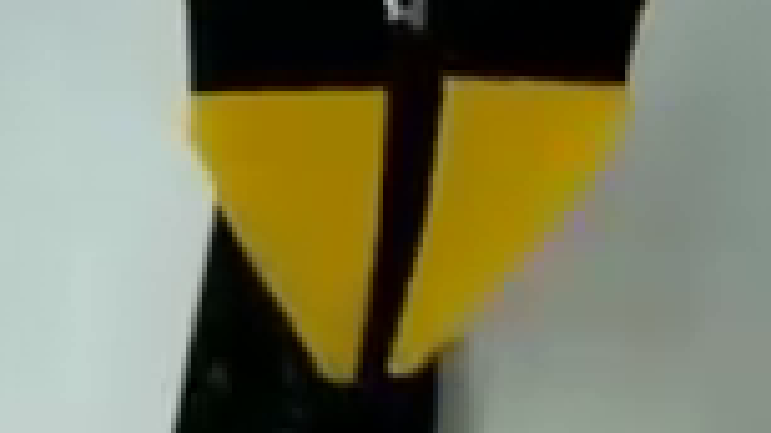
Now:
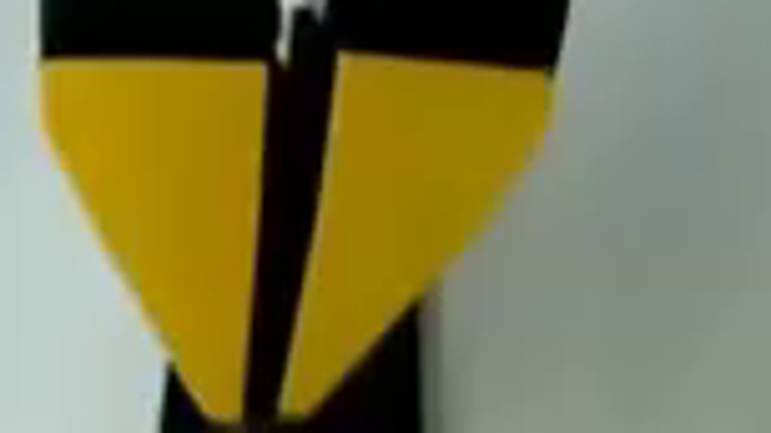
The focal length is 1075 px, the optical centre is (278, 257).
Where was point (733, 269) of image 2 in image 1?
[740, 273]
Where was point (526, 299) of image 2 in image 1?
[535, 300]
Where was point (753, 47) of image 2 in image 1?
[762, 53]
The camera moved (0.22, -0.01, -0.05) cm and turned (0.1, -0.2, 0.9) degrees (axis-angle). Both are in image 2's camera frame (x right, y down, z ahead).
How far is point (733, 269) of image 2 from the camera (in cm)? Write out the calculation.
In image 1: (740, 273)
Lens distortion: too large to triangulate
Estimated depth: about 18.1 cm
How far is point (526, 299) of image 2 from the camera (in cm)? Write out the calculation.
In image 1: (535, 300)
Lens distortion: small
With the camera's turn undone = (535, 300) rotated by (-0.1, 0.2, -0.9) degrees = (540, 298)
Disparity in x = 540 - 526 = 14 px
Pixels from centre = 540 - 278 = 262 px
Depth = (focal length * move right - pixels from centre * move ahead) / disparity = (1075 * 0.22 - 262 * (-0.05)) / 14 = (236.5 - (-13.1)) / 14 = 249.6 / 14 = 17.8 cm
